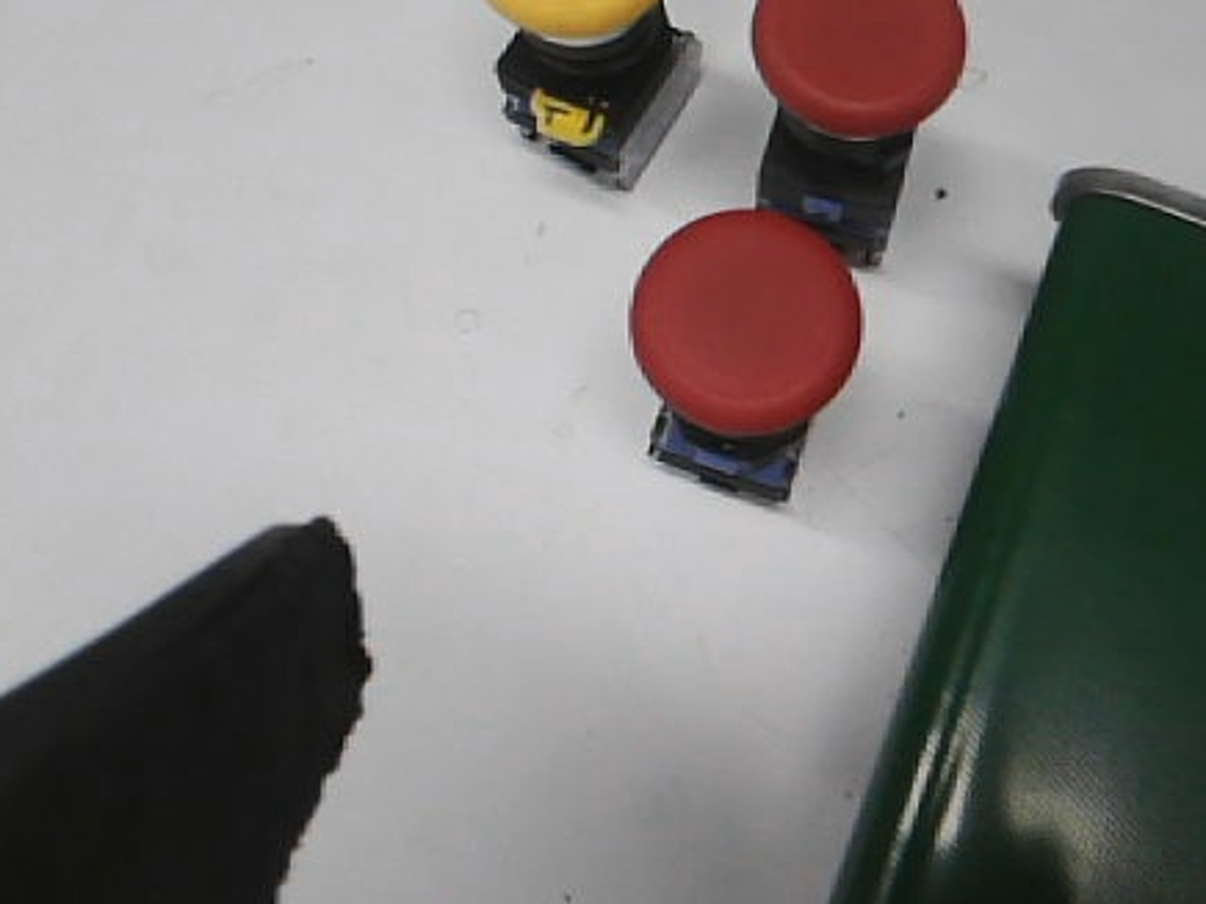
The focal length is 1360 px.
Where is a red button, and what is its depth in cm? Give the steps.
Position in the image: (858, 34)
Edges: (753, 38), (963, 38)
Apparent span = 963 - 753 = 210 px
Real span: about 3.7 cm
Depth = focal length * real span / apparent span = 1360 * 3.7 / 210 = 24.0 cm
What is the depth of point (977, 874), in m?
0.204
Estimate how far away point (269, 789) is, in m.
0.097
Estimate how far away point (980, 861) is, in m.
0.204
